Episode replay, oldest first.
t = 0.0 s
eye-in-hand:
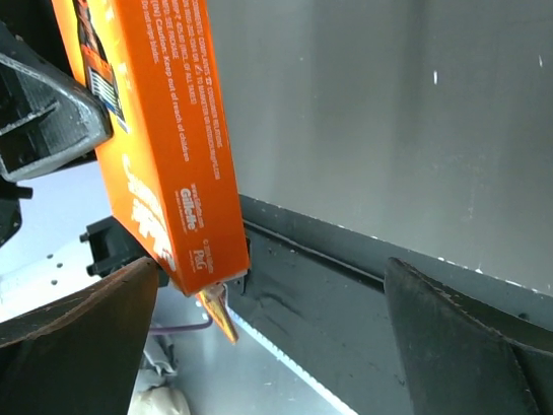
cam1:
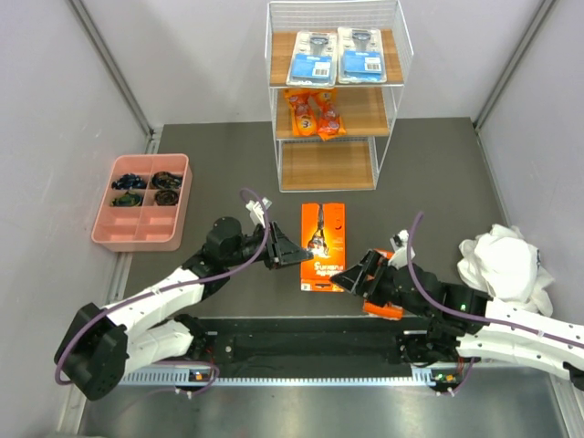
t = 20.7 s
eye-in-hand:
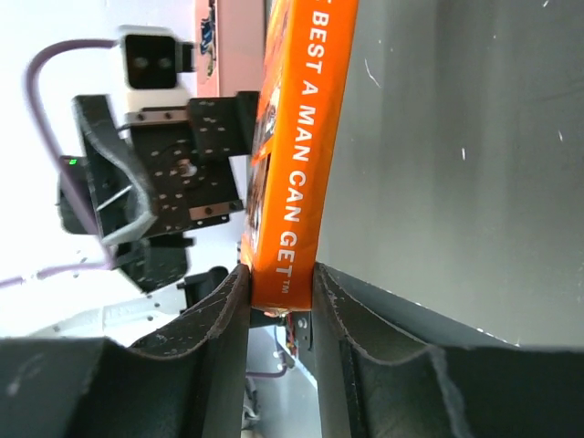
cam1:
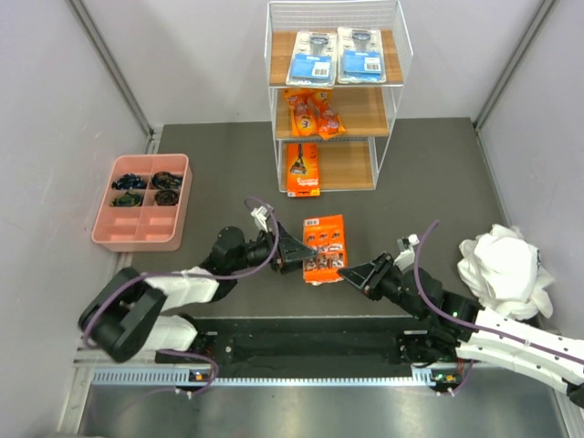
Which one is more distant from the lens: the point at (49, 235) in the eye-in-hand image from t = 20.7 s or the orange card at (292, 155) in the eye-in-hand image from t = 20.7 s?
the point at (49, 235) in the eye-in-hand image from t = 20.7 s
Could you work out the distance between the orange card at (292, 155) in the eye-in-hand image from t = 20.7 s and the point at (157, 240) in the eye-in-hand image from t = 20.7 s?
roughly 24.7 cm
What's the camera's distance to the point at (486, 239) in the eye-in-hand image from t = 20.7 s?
roughly 22.8 cm
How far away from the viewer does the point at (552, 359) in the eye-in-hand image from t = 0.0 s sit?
roughly 6.0 cm
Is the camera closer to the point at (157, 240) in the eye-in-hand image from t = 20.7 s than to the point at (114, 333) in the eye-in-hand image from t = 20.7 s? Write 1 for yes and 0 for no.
1
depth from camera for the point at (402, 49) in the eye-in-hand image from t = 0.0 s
roughly 27.3 cm
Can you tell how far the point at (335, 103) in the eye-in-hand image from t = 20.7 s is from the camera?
roughly 12.8 cm
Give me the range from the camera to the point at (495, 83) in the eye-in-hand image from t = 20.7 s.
roughly 21.6 cm
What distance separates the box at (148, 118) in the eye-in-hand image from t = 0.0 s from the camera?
roughly 10.6 cm
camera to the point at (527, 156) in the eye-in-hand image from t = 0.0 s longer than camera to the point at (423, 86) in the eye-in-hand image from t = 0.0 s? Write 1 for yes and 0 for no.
0
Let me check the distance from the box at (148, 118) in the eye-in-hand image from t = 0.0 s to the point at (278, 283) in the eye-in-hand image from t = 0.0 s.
roughly 33.5 cm
